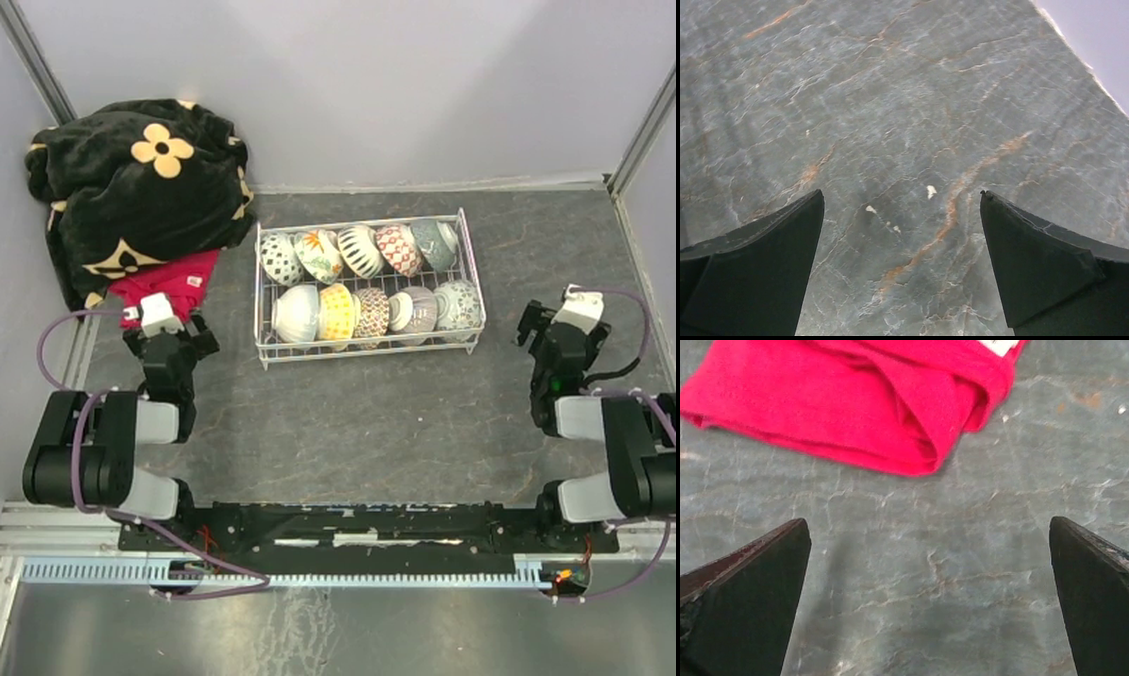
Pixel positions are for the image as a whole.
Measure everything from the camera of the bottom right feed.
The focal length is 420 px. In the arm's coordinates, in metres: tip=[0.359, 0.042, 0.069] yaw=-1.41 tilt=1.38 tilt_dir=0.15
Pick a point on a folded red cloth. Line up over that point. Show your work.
Folded red cloth: at (854, 369)
Going straight down, the gripper lands at: (919, 568)
Offset right in the image ≈ -0.037 m
Offset up in the image ≈ 0.099 m
Image right, in the arm's axes = (cos(yaw), sin(yaw)) = (cos(-1.41), sin(-1.41)) = (0.160, -0.987)
Image up, in the arm's axes = (-sin(yaw), cos(yaw)) = (0.987, 0.160)
Move = offset right × image right + offset up × image up = -0.037 × (0.160, -0.987) + 0.099 × (0.987, 0.160) = (0.092, 0.052) m
New position = tip + move = (0.359, 0.042) + (0.092, 0.052) = (0.451, 0.094) m
Distance to move = √(0.092² + 0.052²) = 0.106 m
Lined up before moving (within 0.02 m)? 0.106 ≥ 0.02, so no
